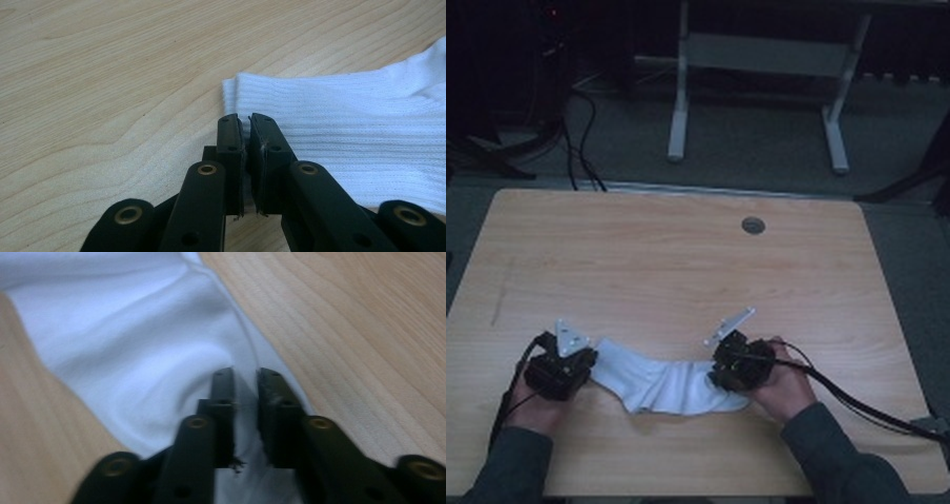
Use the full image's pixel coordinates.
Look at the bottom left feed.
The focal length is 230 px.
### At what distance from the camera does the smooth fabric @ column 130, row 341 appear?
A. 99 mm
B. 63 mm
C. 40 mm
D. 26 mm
A.

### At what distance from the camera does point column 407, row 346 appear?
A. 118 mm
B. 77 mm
A.

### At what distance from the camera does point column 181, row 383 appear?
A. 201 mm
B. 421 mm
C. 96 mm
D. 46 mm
C.

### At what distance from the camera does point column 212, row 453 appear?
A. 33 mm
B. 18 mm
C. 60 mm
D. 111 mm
C.

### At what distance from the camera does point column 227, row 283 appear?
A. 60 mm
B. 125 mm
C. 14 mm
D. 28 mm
B.

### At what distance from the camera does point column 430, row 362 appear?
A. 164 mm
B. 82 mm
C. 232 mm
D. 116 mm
D.

